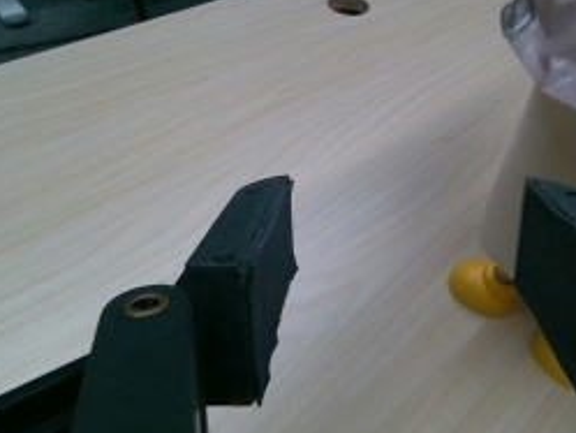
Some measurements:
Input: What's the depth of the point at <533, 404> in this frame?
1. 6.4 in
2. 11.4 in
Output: 2.
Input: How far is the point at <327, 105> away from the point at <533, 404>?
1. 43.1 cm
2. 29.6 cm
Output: 2.
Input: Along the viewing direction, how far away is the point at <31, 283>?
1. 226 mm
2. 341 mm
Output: 2.
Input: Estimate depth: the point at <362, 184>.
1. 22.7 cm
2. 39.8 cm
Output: 2.
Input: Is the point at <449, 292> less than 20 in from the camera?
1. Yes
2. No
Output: 1.
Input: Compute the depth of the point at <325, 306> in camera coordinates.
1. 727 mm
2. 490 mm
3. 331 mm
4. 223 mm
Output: 3.
